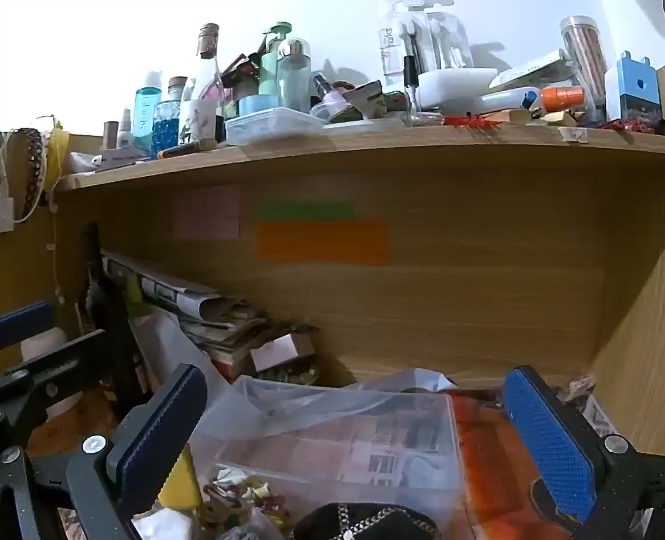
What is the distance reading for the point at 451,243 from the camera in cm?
45.1

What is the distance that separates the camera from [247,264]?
560mm

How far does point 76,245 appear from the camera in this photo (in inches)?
17.92

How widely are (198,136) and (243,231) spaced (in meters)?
0.23

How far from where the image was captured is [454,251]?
1.485ft

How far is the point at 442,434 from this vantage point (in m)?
0.40

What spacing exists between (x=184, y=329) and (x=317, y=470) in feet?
0.86

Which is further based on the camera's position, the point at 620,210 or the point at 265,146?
the point at 620,210

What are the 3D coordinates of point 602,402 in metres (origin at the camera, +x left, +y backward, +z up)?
(-0.353, -0.339, -0.177)

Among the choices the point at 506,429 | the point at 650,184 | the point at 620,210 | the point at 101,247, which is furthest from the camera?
the point at 101,247

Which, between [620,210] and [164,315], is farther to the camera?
[164,315]

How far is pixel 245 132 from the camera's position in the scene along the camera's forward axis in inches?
10.43

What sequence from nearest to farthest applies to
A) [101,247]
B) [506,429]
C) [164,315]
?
[506,429] < [164,315] < [101,247]

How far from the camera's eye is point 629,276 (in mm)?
305

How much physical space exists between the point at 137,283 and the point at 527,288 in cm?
55.3

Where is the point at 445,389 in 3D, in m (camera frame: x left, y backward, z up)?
(-0.164, -0.479, -0.176)

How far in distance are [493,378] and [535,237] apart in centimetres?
21.5

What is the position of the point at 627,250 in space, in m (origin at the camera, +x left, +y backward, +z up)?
(-0.350, -0.310, 0.024)

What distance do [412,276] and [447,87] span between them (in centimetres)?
27.4

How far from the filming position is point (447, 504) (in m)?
0.23

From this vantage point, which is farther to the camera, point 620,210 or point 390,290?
point 390,290

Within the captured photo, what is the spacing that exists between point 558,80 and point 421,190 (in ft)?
0.77

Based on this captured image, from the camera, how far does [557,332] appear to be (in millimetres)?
420
